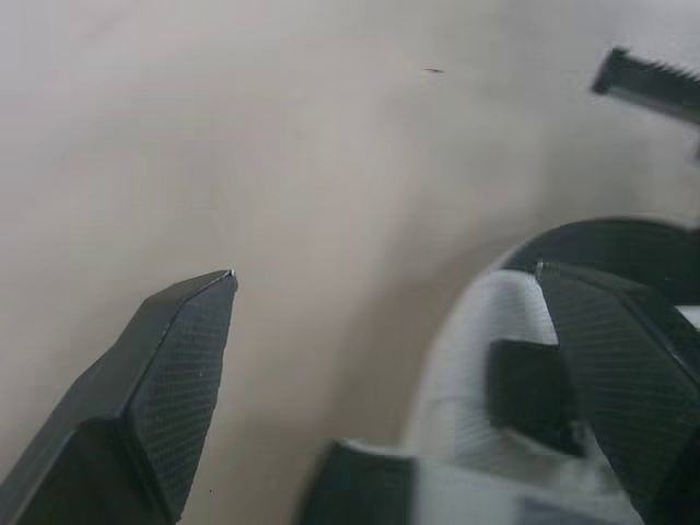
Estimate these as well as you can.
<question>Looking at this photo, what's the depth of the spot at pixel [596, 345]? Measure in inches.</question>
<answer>3.1 in</answer>
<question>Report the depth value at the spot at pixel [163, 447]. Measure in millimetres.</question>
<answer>64 mm</answer>
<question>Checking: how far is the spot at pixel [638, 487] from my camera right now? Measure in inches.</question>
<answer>2.7 in</answer>
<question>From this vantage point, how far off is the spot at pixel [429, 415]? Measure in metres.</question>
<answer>0.099 m</answer>
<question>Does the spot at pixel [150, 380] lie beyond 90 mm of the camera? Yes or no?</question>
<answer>no</answer>
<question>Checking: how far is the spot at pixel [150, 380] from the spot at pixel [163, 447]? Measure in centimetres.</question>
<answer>1.1 cm</answer>
